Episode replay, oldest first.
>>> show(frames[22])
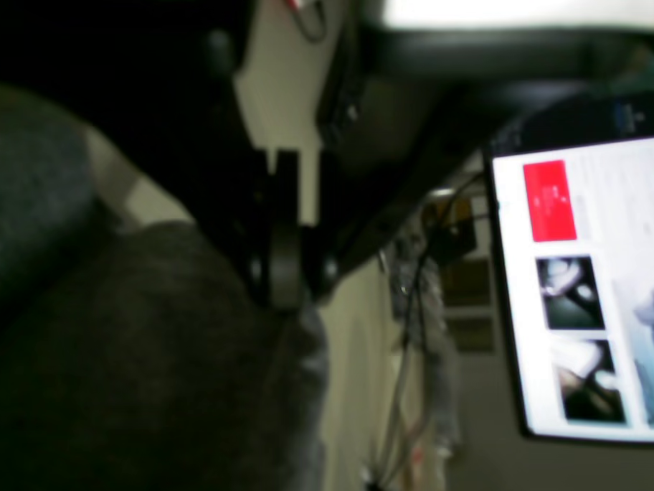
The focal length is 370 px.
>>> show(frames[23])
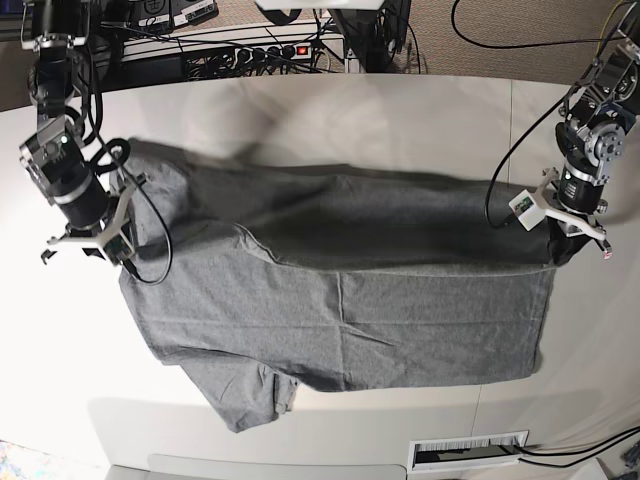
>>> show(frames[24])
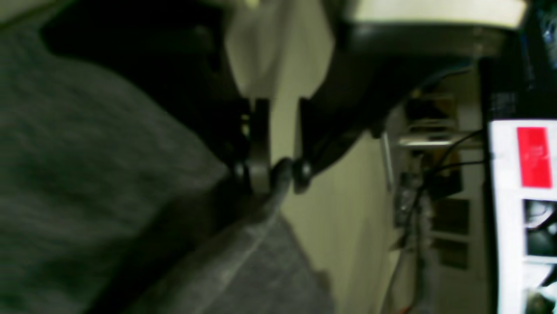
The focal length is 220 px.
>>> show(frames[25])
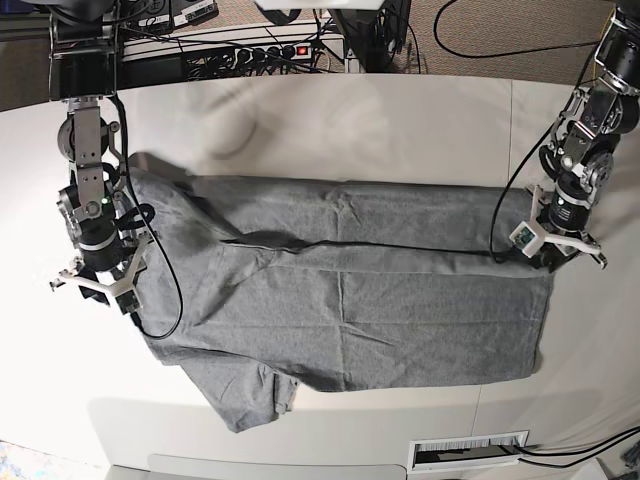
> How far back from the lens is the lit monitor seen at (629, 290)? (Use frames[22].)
roughly 54.0 cm
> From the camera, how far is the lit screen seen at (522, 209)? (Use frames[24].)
roughly 40.9 cm
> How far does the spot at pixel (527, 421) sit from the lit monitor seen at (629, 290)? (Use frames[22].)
roughly 22.1 cm
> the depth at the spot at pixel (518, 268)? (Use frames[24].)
roughly 38.8 cm
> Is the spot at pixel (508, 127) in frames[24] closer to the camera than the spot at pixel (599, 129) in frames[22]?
yes
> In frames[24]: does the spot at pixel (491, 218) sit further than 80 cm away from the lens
no
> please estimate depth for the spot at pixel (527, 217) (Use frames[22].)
roughly 58.2 cm
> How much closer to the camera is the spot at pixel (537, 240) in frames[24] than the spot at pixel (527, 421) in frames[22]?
16.1 cm
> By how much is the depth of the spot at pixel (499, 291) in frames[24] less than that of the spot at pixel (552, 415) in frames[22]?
14.3 cm
